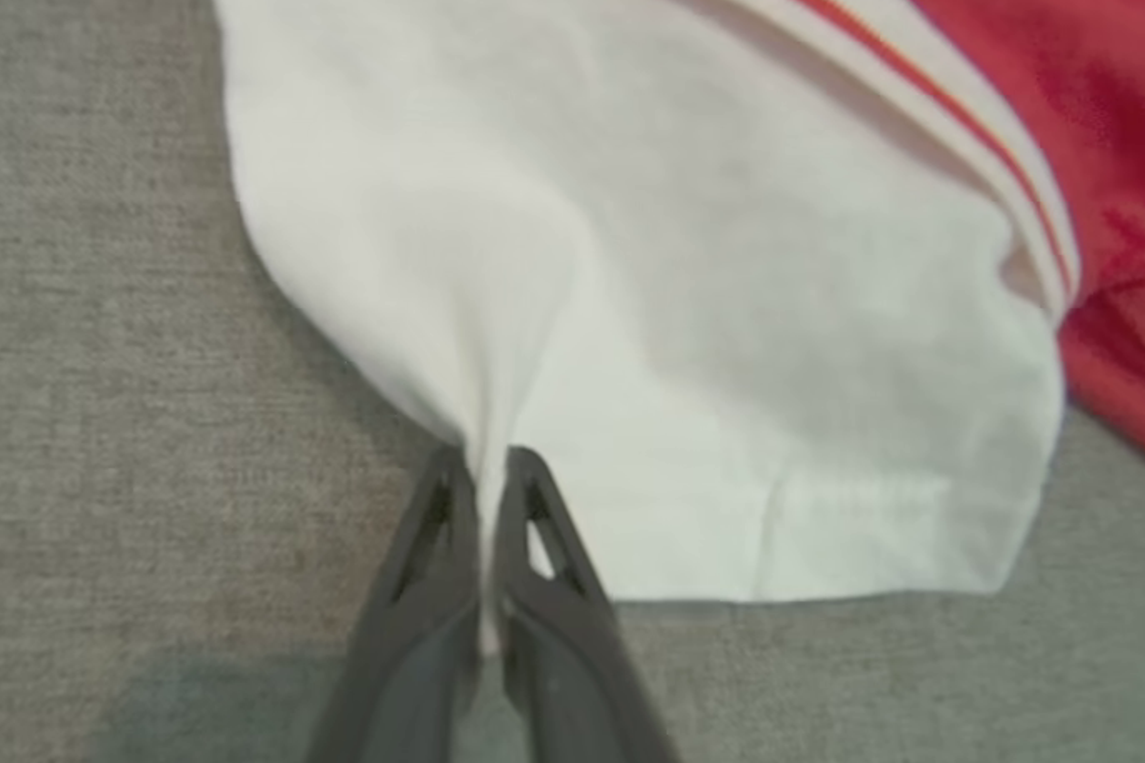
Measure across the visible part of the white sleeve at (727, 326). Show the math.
Physical size ≈ 13.2 cm
Edge pixels: (225, 117), (1048, 460)
Size in the image = √((1048 - 225)² + (460 - 117)²) = 892 px
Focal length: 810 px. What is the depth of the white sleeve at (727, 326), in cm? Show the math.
Depth = focal length · physical size / size in the image = 810 · 13.2 / 892 = 12.0 cm
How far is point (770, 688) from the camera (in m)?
0.13
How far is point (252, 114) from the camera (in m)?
0.12
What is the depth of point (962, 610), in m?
0.14
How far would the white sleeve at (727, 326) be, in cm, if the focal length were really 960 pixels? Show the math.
Depth = focal length · physical size / size in the image = 960 · 13.2 / 892 = 14.2 cm
